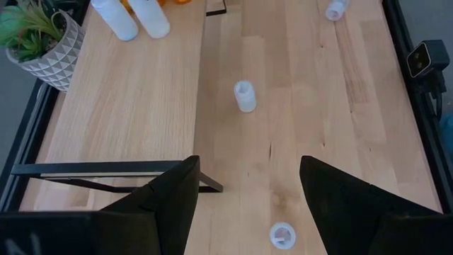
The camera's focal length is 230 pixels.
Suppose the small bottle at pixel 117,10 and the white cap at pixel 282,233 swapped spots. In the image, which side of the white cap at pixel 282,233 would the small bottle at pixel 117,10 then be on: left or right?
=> right
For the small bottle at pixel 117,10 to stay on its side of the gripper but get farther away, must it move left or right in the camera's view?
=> left
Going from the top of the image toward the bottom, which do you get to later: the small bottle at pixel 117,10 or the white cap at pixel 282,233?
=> the white cap
